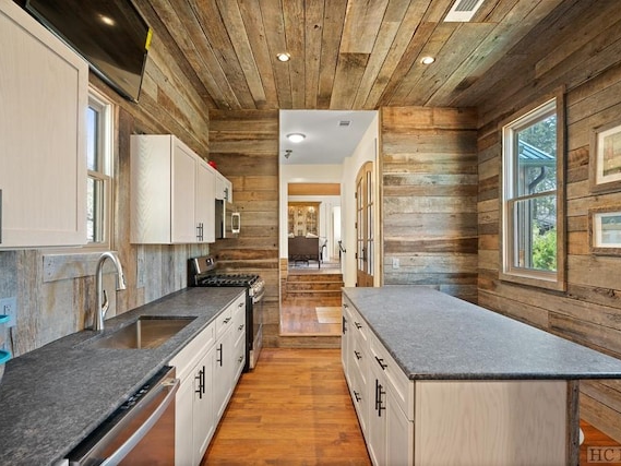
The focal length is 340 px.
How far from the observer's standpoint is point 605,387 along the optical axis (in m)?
2.24

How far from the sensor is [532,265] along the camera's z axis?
10.1 feet

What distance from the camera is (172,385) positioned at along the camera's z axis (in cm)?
131

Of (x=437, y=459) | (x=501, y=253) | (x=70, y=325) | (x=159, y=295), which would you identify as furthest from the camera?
(x=501, y=253)

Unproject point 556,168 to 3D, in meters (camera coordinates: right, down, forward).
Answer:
(1.92, -0.50, 2.64)

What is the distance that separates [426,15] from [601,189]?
1619 millimetres

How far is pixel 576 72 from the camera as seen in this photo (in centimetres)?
238

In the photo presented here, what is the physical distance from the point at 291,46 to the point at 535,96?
2.08 metres

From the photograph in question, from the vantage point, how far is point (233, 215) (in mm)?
3774

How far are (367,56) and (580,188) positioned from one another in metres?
1.87

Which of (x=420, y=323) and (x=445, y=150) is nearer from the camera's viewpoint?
(x=420, y=323)

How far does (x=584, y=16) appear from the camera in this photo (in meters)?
2.24

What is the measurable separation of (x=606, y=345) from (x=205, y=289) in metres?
3.00

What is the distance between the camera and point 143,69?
2.13 meters

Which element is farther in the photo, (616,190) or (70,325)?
(616,190)

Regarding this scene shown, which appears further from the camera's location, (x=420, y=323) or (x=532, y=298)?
(x=532, y=298)

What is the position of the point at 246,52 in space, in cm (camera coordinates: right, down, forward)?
(-52, -145, 270)

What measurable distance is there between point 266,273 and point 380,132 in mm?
2090

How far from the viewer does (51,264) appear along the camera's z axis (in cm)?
151

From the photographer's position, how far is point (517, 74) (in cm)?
302

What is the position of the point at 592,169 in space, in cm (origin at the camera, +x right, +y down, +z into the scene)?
(188, -42, 225)

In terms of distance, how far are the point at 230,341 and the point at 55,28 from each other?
210cm

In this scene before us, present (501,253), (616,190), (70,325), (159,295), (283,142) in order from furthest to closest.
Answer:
(283,142)
(501,253)
(159,295)
(616,190)
(70,325)
